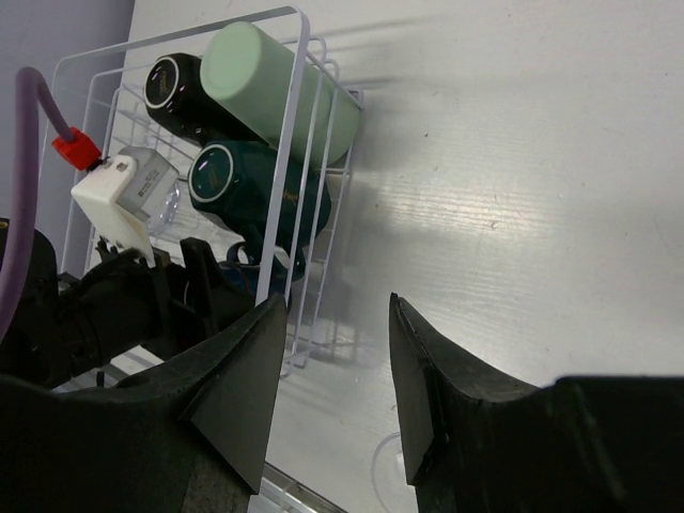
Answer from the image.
If y counts upward from the bottom of the image, does max(y of the mint green tumbler at [246, 70], y of the green mug at [231, 171]) equal the y of the mint green tumbler at [246, 70]?
Answer:
yes
If the arm jogs its gripper a bit to the left in the camera image, does that move it away from or toward the green mug at [231, 171]?
Answer:
toward
From the camera's view, does the green mug at [231, 171] add to the count of things on the gripper's left side?
Answer:
yes
